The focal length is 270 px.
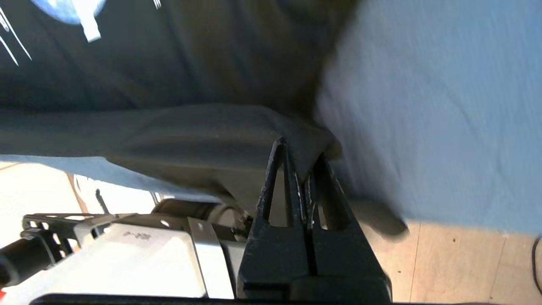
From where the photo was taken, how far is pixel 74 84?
0.849 feet

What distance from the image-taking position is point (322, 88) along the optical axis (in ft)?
0.591

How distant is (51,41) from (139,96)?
0.314 feet

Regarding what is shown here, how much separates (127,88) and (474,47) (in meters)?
0.245

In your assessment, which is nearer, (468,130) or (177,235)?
(468,130)

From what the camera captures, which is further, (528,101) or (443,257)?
(443,257)

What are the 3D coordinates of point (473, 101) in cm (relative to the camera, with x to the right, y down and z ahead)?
(10.4, -2.6, 14.0)

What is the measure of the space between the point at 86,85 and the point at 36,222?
20.45 inches

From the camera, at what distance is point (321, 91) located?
0.182 metres

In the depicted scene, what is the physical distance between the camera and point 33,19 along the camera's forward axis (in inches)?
9.45

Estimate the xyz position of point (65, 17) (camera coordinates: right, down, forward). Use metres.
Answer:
(-0.172, -0.112, 0.227)

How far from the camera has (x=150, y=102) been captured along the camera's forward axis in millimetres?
235

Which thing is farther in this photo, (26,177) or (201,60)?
(26,177)

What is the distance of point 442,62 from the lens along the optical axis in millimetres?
139

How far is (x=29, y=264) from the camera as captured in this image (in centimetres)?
53.8

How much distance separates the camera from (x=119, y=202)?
1.167 metres

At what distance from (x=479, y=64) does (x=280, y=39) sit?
107 millimetres

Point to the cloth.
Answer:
(169, 76)
